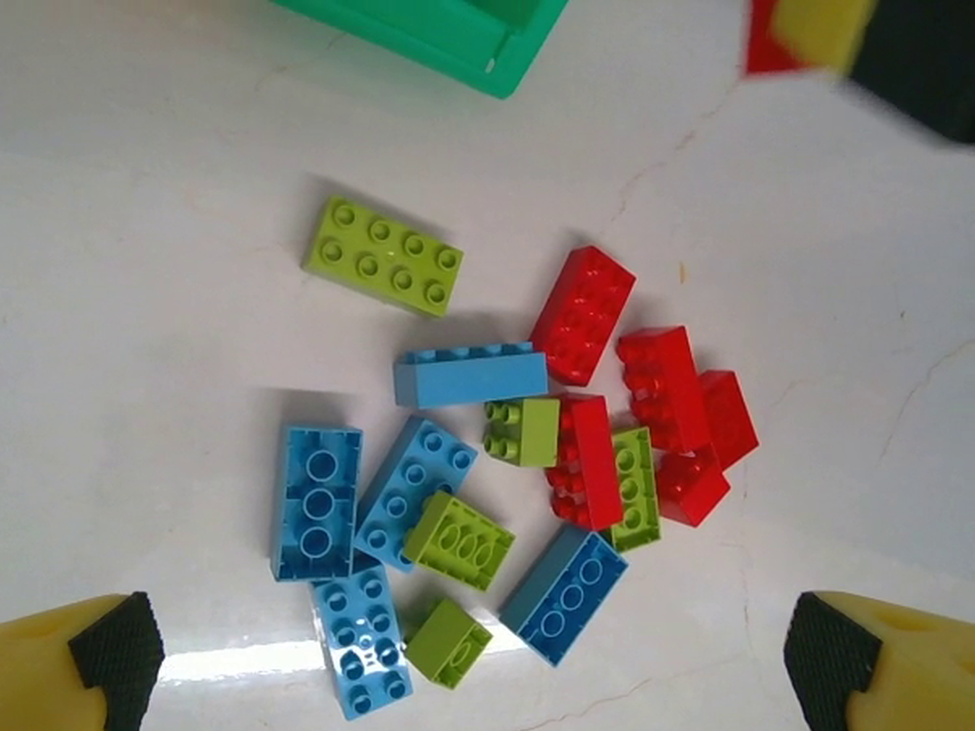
Input: If the light blue brick located at (353, 607) slid into the light blue lego located at (501, 371), which way would the light blue lego located at (501, 371) get knocked from the camera's view, right or left?
a. left
b. right
Output: b. right
Input: Splitting the picture with one vertical line so the light blue lego located at (501, 371) and the light blue brick located at (353, 607) land on different sides, which side gets the light blue brick located at (353, 607): left or right?
a. left
b. right
Output: a. left
